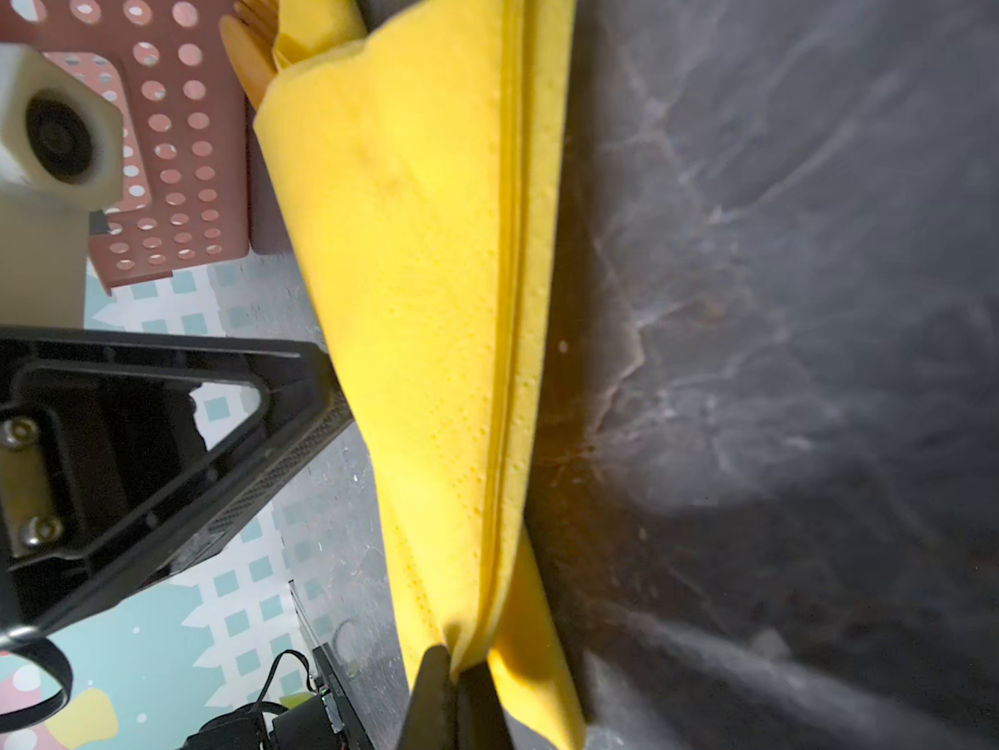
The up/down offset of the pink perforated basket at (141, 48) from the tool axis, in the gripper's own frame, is 119 mm up.
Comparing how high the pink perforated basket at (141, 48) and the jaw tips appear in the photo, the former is higher.
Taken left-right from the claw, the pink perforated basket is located 112 mm left.
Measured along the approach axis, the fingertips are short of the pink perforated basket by 148 mm.
